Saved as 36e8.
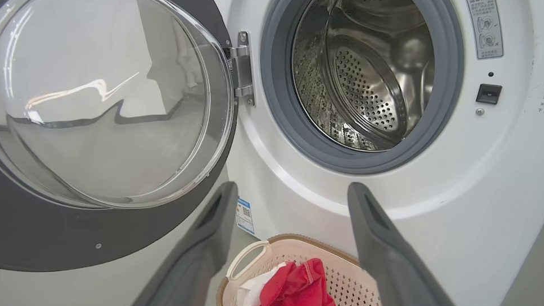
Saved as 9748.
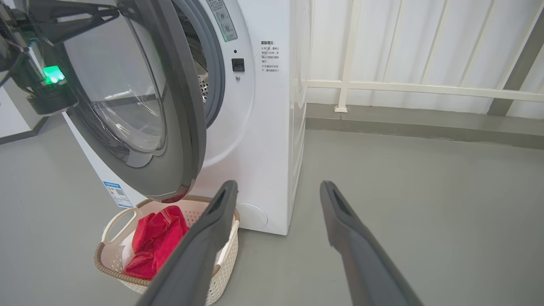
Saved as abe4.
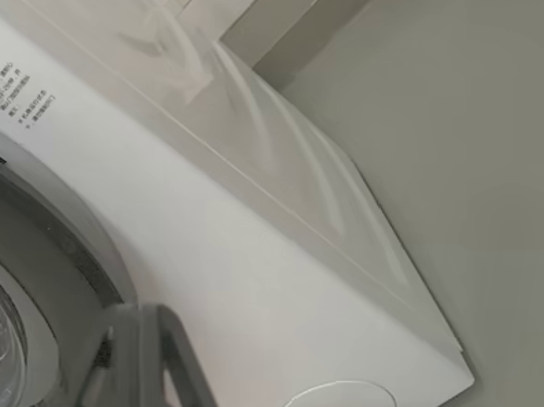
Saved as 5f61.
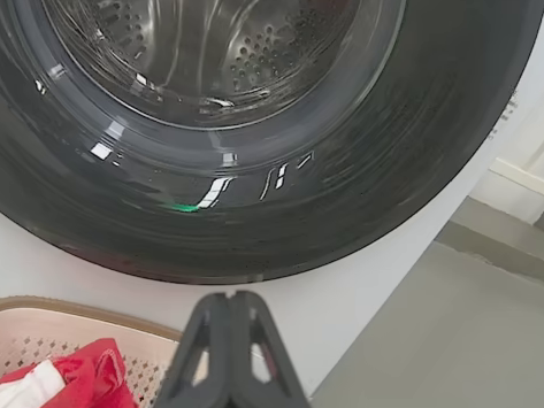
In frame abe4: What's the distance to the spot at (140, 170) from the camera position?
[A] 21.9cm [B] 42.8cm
B

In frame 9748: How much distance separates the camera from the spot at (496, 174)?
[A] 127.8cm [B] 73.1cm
B

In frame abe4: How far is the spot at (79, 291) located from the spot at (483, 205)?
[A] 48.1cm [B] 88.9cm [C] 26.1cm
A

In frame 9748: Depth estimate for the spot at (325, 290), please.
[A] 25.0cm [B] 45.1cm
B

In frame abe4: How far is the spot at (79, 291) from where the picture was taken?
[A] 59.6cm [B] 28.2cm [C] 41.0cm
C

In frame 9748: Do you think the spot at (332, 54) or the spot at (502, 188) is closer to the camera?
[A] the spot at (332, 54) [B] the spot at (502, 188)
B

